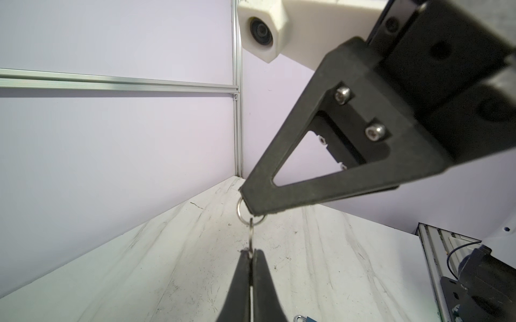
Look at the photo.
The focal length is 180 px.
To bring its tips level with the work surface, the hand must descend 11 in.
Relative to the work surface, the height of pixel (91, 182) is 6 in.
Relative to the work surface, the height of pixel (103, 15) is 20 in.
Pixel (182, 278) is 0 in above the work surface.
